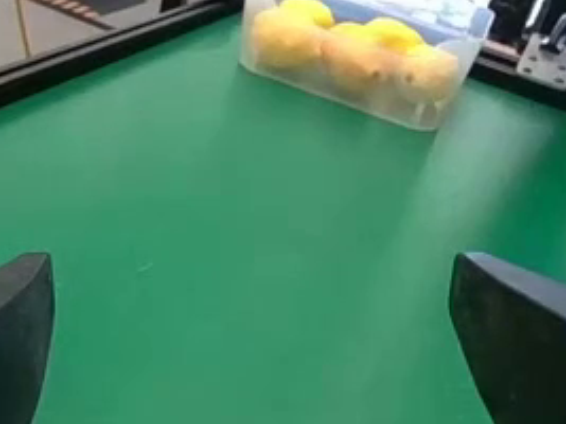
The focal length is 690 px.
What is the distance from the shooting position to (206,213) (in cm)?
38.9

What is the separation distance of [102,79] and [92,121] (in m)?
0.073

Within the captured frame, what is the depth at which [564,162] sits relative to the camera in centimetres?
57.9

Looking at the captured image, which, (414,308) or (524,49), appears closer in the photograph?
(414,308)

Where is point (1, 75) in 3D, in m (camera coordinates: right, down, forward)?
(-0.192, -0.093, 0.444)

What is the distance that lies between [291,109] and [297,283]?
0.220m

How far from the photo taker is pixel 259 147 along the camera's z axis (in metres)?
0.471

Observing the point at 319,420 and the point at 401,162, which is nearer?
the point at 319,420

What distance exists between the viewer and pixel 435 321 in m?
0.359

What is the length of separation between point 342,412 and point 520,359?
0.206 meters

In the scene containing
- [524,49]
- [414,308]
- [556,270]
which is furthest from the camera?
[524,49]

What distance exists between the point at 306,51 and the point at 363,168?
0.439 feet

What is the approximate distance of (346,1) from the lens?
26.07 inches

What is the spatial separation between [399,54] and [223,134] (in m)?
0.165

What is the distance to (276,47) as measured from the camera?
1.868 ft

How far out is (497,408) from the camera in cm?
10.2

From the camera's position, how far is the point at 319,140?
0.503m

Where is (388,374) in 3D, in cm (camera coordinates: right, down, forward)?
(4.6, 7.1, 31.7)

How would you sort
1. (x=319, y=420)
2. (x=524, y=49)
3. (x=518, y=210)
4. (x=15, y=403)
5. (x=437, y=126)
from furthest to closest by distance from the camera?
(x=524, y=49), (x=437, y=126), (x=518, y=210), (x=319, y=420), (x=15, y=403)

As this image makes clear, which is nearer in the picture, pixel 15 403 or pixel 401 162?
pixel 15 403

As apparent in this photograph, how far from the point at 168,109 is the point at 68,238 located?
178 millimetres

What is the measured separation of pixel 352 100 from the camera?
0.571 m

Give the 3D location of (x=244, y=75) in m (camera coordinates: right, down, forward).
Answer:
(-0.033, -0.115, 0.575)
